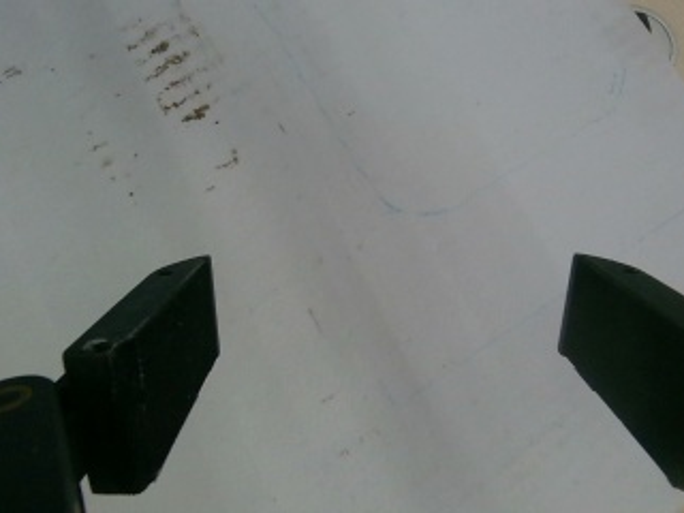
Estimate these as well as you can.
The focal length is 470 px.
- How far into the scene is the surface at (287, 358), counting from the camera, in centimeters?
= 23.8
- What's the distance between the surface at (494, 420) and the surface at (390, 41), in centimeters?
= 21.9
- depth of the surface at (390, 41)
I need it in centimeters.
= 27.1
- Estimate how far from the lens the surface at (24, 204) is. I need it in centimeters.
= 24.3
